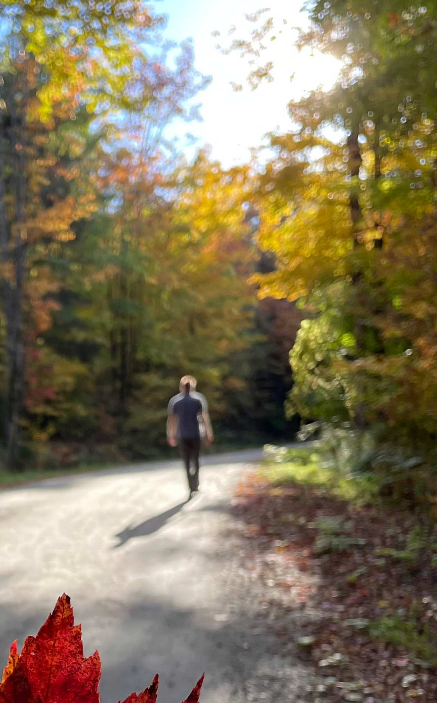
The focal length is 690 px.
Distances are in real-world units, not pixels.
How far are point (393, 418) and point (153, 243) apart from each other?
17.2m

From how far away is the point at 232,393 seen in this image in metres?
31.4

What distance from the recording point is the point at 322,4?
7.11 m

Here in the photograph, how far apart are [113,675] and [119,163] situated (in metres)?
22.4

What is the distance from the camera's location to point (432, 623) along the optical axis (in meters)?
4.93

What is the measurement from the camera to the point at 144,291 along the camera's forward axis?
26990 millimetres

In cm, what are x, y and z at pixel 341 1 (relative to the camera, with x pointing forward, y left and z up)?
(703, -123, 352)

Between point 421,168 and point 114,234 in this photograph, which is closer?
point 421,168

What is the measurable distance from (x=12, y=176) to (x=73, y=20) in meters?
14.8

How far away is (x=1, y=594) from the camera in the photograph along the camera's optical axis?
585 cm

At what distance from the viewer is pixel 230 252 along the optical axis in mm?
28753

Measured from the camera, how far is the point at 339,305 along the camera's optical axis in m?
12.8

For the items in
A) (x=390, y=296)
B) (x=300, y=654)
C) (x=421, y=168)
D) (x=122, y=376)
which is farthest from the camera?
(x=122, y=376)

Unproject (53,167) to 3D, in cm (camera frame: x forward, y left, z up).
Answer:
(2359, 558, 625)

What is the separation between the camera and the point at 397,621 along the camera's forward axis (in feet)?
16.4

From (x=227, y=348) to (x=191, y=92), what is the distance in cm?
1020

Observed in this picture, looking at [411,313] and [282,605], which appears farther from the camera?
[411,313]

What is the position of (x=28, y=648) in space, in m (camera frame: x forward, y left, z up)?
(0.53, 0.15, -0.23)

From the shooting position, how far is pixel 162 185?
24.7 m

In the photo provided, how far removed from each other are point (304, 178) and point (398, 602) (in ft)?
27.0

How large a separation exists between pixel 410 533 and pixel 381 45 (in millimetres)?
5320

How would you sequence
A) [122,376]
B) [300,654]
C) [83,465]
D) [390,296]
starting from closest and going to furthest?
[300,654] → [390,296] → [83,465] → [122,376]

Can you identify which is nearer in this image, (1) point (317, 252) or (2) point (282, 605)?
(2) point (282, 605)
